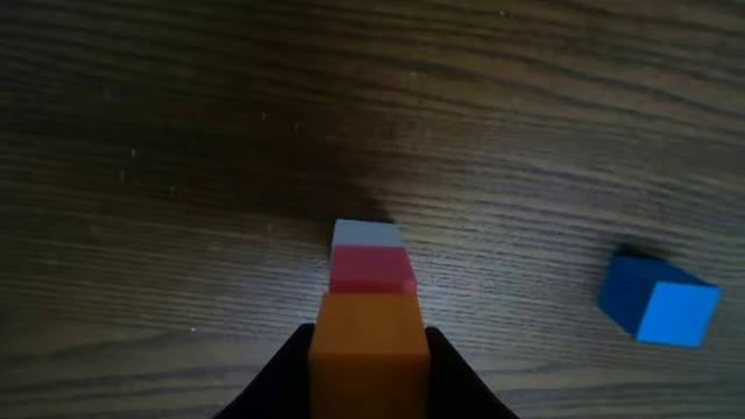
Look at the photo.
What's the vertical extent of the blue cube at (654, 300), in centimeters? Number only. 2.6
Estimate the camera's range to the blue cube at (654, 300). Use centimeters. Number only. 14.3
